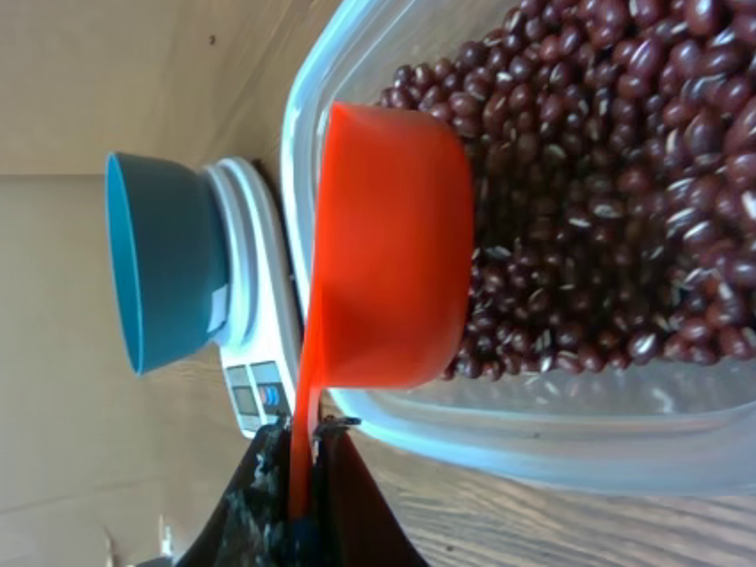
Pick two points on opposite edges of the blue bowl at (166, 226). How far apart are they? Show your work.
Real size ≈ 13.8 cm
Edges: (158, 159), (180, 357)
Size in pixels = √((180 - 158)² + (357 - 159)²) = 199 px
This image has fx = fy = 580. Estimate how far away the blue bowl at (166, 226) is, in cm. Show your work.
Depth = focal length · real size / size in pixels = 580 · 13.8 / 199 = 40.2 cm
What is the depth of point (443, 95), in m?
0.163
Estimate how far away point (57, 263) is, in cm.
112.3
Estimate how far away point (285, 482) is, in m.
0.073
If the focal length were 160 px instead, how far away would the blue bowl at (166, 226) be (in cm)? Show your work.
Depth = focal length · real size / size in pixels = 160 · 13.8 / 199 = 11.1 cm
